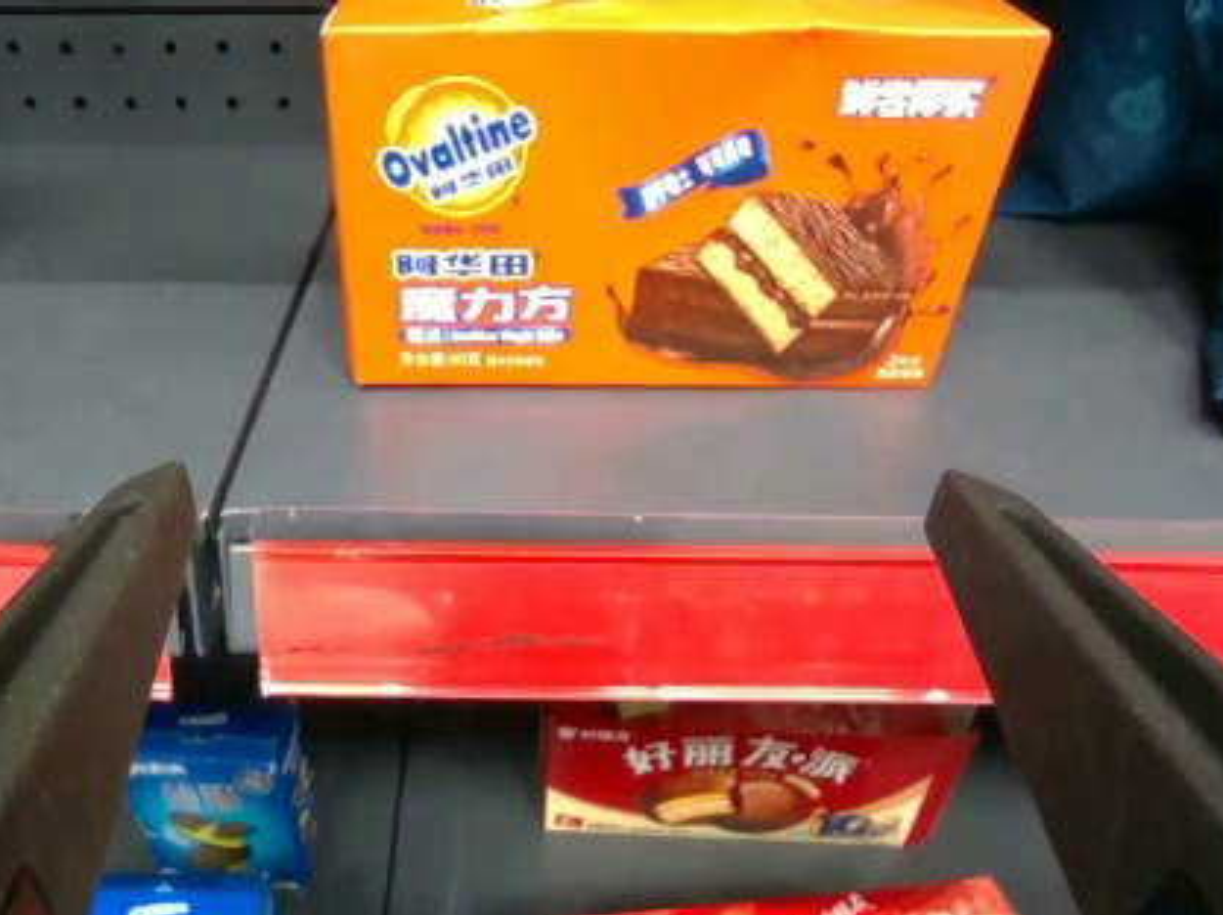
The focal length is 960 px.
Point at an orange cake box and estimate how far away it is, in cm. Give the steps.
Location: (670, 186)
Edge pixels: (338, 193), (995, 193)
Apparent span = 995 − 338 = 657 px
True span ≈ 17.1 cm
Distance from the camera = focal length × true span ÷ apparent span = 960 × 17.1 ÷ 657 = 25.0 cm
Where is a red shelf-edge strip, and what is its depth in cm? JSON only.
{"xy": [391, 617], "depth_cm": 23.8}
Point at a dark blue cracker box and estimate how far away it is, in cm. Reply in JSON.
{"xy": [221, 793], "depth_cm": 53.0}
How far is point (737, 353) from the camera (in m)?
0.276
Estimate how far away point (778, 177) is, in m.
0.243
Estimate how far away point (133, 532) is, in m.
0.105
